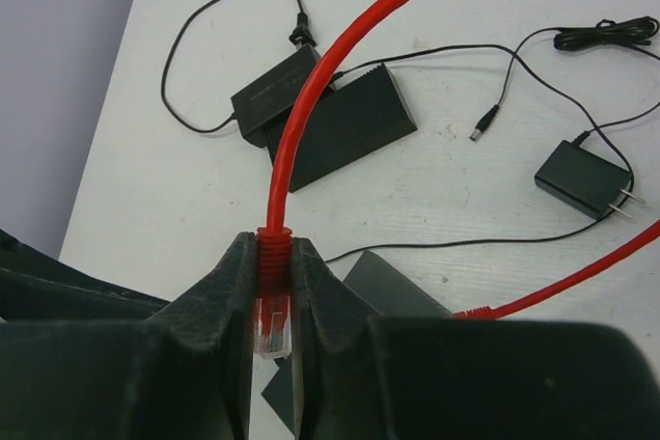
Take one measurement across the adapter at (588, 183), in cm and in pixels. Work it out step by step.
Actual size ~ 3.7 cm
Edge pixels: (575, 208), (602, 159)
Size in pixels = sqrt((602 - 575)**2 + (208 - 159)**2) = 56 px
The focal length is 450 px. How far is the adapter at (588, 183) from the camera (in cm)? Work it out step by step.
Depth = focal length * actual size / size in pixels = 450 * 3.7 / 56 = 29.7 cm
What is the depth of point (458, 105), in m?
0.396
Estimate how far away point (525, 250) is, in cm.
33.8
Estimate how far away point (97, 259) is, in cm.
59.5
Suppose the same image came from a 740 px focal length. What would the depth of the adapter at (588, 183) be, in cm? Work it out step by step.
Depth = focal length * actual size / size in pixels = 740 * 3.7 / 56 = 48.9 cm
